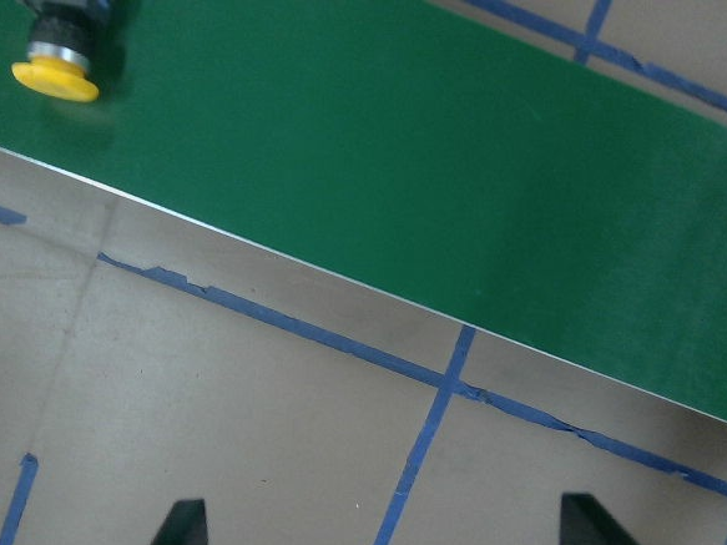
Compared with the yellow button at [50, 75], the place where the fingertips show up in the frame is lower.
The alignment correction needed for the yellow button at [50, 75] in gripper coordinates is 0.15 metres left and 0.15 metres up.
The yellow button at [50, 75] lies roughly 0.26 metres from the fingertips.
